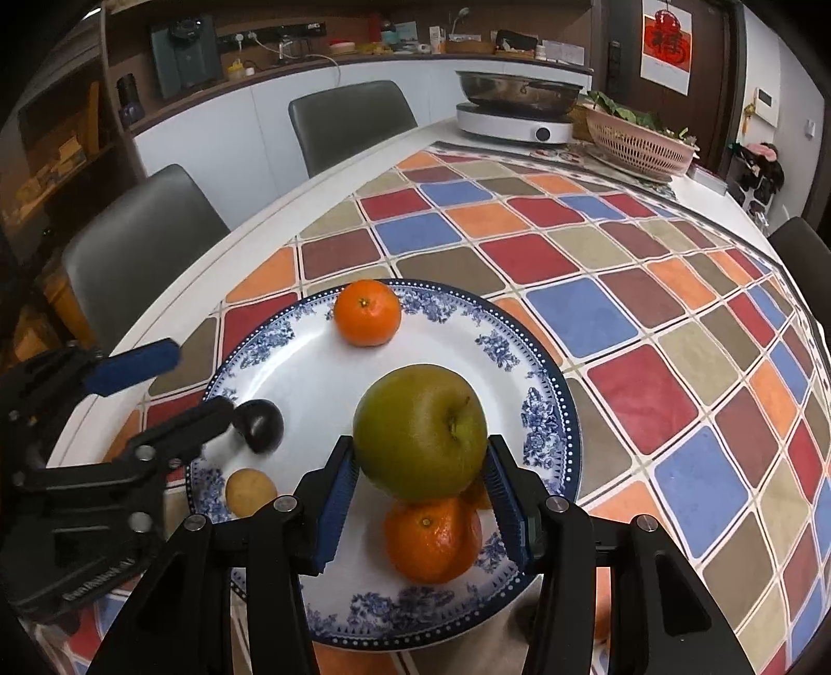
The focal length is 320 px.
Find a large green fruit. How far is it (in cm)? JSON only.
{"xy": [419, 432], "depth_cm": 9.3}
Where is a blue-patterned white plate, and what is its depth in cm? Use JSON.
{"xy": [295, 362], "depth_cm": 19.4}
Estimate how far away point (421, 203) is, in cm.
33.0
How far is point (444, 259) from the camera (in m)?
0.26
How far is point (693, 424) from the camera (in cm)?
14.9
